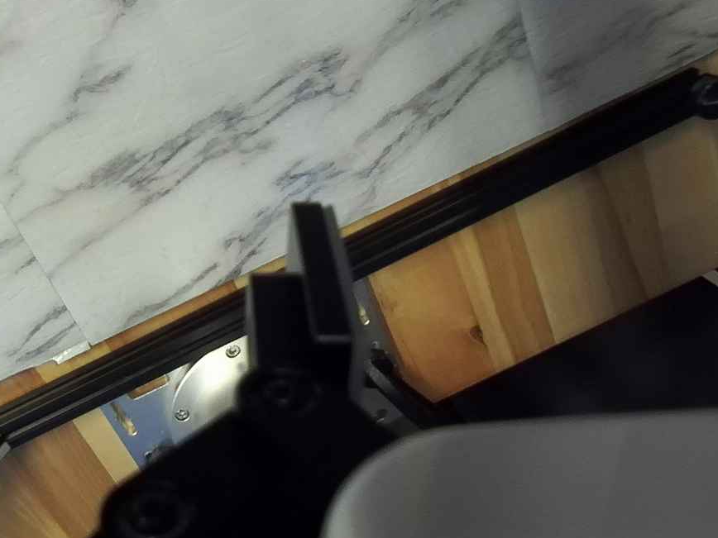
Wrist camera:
What is the distance between the camera and pixel (90, 119) (m)? Use a full sentence.
The camera is separated from pixel (90, 119) by 0.448m.

Quick one: depth of pixel (124, 183) (m)? Use a full sentence.
From where the picture was taken, pixel (124, 183) is about 0.473m away.

Does pixel (519, 307) lie farther from the camera than pixel (168, 269)?
yes

For pixel (385, 483) and pixel (164, 221), whose distance to the camera is larger? Use a full sentence.
Out of pixel (385, 483) and pixel (164, 221), the one further from the camera is pixel (164, 221).

